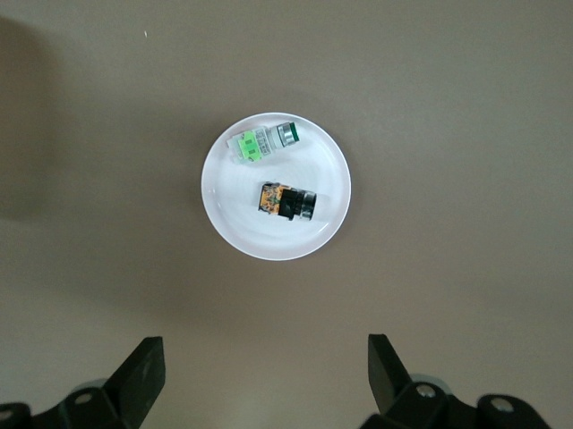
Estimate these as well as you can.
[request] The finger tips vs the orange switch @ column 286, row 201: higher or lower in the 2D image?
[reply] lower
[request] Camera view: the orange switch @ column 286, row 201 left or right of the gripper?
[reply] right
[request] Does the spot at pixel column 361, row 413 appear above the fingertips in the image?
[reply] no
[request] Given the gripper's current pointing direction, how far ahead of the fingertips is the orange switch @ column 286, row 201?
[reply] 259 mm
